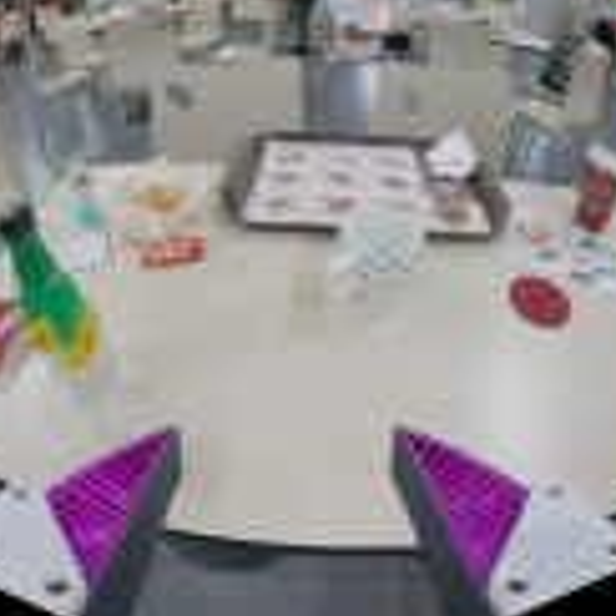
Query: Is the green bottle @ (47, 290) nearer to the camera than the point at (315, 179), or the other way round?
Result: The green bottle @ (47, 290), it seems.
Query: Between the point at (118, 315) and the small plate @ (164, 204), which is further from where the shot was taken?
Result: The small plate @ (164, 204).
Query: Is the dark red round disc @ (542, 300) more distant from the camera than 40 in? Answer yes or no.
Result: No
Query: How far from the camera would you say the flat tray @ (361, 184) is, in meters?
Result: Estimated at 0.662 m.
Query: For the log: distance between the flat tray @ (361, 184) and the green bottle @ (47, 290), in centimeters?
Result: Just about 49.7 cm.
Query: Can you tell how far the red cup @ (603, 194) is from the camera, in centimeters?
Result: It's 55.4 cm away.
